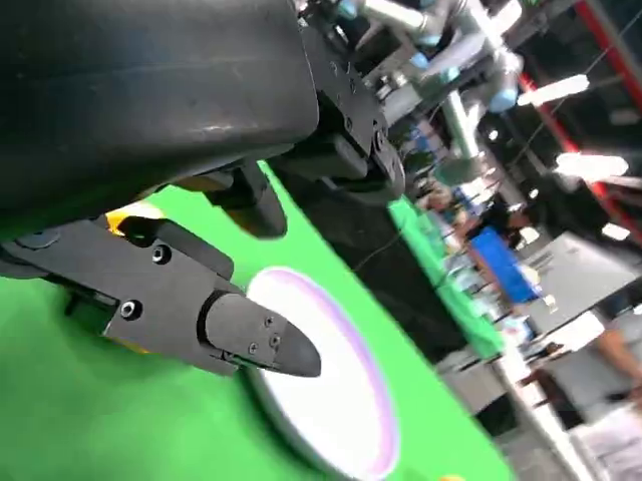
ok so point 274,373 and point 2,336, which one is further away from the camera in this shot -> point 274,373
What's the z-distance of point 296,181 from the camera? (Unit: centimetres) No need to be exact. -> 112
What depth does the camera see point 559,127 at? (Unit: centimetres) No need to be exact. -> 516
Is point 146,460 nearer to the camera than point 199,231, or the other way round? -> point 146,460
